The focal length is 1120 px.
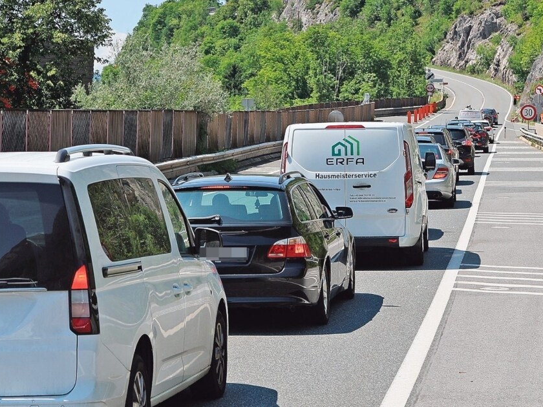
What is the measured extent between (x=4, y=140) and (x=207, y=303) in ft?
61.8

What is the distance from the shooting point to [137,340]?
559cm

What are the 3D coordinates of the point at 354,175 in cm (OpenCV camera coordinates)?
(111, -38, 1507)

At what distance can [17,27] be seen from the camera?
4616 centimetres

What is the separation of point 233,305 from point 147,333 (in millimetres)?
4386

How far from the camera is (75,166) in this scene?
5330 mm

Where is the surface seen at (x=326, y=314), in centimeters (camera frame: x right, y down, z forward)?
(51, 105, 1060)

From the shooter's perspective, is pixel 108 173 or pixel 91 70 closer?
pixel 108 173

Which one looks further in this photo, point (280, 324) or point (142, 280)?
point (280, 324)

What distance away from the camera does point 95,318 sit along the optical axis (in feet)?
16.6

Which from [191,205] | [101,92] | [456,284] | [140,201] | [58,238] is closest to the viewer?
[58,238]

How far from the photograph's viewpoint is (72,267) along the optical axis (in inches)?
200

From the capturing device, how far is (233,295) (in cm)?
1016

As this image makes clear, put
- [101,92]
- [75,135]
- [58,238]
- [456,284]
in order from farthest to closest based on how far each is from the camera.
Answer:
[101,92] > [75,135] > [456,284] > [58,238]

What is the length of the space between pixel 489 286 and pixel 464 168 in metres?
26.7

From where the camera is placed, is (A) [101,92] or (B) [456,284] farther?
(A) [101,92]

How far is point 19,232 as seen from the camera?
16.7ft

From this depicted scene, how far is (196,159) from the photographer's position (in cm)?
3388

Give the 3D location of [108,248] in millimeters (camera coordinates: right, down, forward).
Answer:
(-782, 215, 5375)

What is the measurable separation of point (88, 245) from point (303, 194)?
625 centimetres

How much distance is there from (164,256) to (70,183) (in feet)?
3.98

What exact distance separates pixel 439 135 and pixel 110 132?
30.3 feet

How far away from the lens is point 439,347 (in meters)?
9.29
